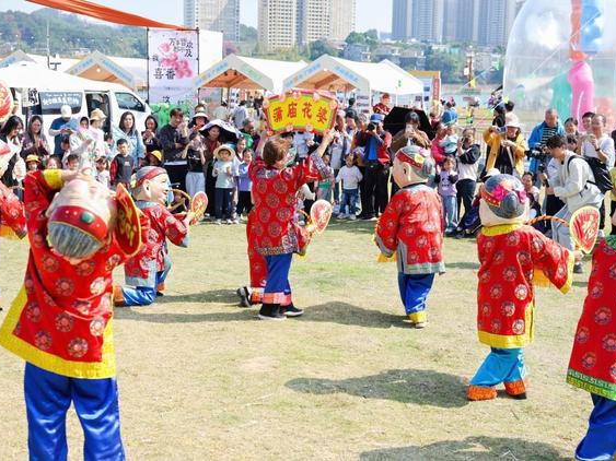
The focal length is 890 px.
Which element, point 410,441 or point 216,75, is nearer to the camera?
point 410,441

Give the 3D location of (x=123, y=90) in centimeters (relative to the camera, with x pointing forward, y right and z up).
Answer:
(2011, -420, 319)

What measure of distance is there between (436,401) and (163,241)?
339cm

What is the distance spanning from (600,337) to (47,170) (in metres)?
2.83

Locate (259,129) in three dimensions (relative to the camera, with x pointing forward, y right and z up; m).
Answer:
(15.14, -0.82, 1.72)

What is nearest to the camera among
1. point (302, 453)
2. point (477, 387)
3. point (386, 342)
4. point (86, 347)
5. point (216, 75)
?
point (86, 347)

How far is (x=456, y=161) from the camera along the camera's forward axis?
12.8m

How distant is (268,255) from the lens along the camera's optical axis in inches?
302

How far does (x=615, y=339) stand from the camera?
4514mm

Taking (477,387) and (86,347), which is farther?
(477,387)

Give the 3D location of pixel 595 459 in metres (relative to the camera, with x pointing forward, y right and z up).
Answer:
(4.50, 1.43, -1.14)

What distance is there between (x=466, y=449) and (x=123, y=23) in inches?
342

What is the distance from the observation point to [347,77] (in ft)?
69.6

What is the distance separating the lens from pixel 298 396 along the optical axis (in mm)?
5756

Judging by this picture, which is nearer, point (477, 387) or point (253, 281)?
point (477, 387)

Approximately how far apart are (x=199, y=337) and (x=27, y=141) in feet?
24.5

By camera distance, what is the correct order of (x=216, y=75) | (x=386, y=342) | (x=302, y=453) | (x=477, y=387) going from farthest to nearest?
(x=216, y=75) → (x=386, y=342) → (x=477, y=387) → (x=302, y=453)

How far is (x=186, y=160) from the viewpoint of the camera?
1333cm

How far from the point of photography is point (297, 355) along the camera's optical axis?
667cm

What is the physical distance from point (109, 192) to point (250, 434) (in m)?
1.88

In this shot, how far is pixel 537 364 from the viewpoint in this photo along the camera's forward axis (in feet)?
21.9

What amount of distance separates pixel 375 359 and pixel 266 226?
65.2 inches

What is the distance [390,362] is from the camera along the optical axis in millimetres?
6594
